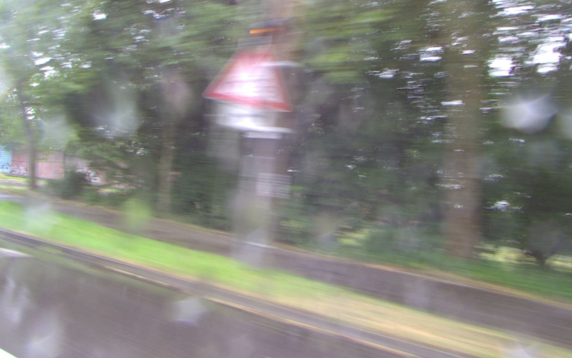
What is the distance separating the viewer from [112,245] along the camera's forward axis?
30.2 feet

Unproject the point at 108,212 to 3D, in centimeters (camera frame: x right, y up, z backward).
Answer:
(-822, -152, -2077)

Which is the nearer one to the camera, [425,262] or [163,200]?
[425,262]

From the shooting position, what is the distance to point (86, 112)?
20.8 metres

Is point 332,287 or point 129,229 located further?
point 129,229

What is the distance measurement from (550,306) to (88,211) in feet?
62.5

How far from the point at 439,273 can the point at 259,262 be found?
500 cm

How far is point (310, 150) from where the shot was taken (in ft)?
46.3

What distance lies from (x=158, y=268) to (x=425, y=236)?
7.63 m

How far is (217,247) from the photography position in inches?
508

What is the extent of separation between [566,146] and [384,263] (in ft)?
16.4

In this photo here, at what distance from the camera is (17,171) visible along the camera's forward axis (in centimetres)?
7016

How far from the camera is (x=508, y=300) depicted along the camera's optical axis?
29.7 ft

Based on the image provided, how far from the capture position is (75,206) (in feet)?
73.5

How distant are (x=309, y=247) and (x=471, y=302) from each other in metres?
5.98

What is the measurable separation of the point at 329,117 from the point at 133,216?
9.85 metres

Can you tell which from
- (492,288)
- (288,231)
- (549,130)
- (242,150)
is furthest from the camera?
(242,150)

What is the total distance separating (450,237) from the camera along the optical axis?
1177 cm

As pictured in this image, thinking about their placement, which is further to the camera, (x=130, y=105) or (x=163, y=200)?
(x=130, y=105)

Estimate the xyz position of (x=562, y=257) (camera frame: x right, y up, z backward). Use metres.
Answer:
(7.97, -2.18, -12.67)

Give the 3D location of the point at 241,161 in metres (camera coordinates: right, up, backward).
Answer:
(-1.55, 0.56, -15.66)

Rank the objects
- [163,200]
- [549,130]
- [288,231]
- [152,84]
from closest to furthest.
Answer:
[549,130] < [288,231] < [163,200] < [152,84]

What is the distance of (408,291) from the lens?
8868 mm
